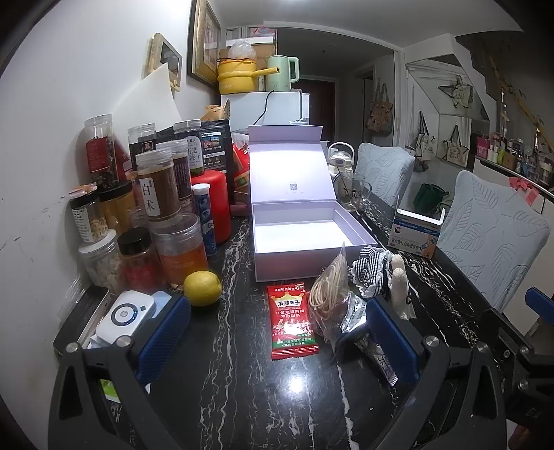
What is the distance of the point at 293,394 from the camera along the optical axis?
0.185m

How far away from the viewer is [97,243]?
255 millimetres

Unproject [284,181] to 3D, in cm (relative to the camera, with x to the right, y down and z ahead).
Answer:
(2.3, -14.0, 55.2)

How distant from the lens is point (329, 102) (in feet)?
11.112

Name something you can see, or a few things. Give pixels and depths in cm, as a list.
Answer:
- red canister [213, 204]: 41.7 cm
- checked cloth [369, 273]: 26.4 cm
- cream plush toy [398, 280]: 22.2 cm
- red snack packet [293, 320]: 27.3 cm
- lemon [203, 288]: 28.2 cm

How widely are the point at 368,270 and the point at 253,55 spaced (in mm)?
1216

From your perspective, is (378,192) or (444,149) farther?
(444,149)

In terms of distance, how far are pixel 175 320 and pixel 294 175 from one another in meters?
0.523

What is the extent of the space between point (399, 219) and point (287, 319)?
0.327 meters

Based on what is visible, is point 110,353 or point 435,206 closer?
point 110,353

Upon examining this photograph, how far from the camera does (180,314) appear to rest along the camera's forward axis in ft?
0.315

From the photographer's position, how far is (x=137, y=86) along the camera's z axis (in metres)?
0.351

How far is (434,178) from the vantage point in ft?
6.248

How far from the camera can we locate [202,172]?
414mm

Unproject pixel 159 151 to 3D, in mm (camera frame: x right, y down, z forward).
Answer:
(-164, -116, 253)

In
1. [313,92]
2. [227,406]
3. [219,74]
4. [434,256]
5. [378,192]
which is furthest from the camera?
[313,92]

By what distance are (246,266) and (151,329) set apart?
32.5cm

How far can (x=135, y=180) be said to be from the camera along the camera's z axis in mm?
351
